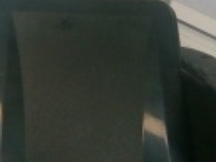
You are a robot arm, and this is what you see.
How far away from the viewer does the black whiteboard eraser at [81, 85] sit in m? -> 0.081 metres
How far away from the viewer does the point at [190, 79] sit in m? -> 0.087 metres
How far away from the viewer does the point at [69, 67] sit in m? -> 0.082 metres
